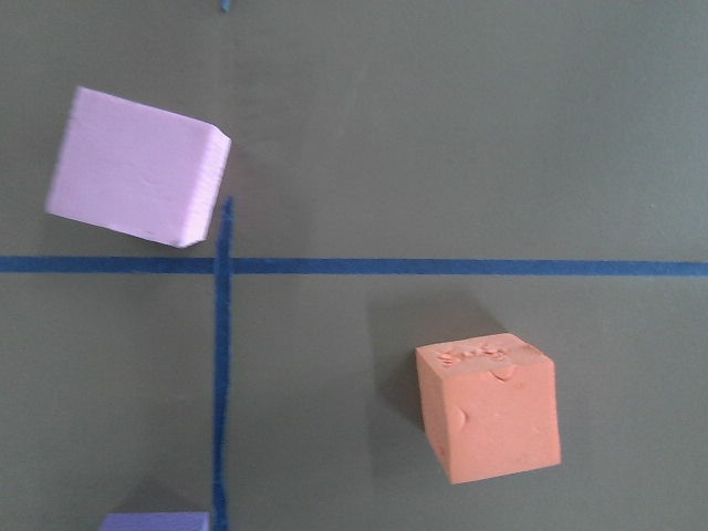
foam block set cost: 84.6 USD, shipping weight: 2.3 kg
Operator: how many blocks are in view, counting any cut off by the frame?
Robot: three
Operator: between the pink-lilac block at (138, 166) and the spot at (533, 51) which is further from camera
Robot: the spot at (533, 51)
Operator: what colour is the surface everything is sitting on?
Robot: grey
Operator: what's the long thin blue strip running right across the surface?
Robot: looks like blue tape
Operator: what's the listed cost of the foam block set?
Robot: The foam block set costs 84.6 USD.
